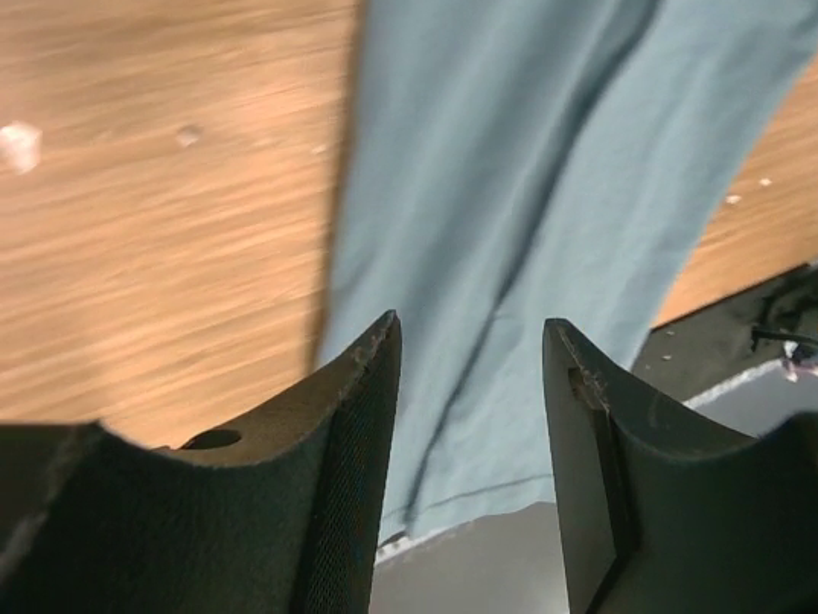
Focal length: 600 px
- the cloth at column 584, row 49 distance to camera: 0.234 meters
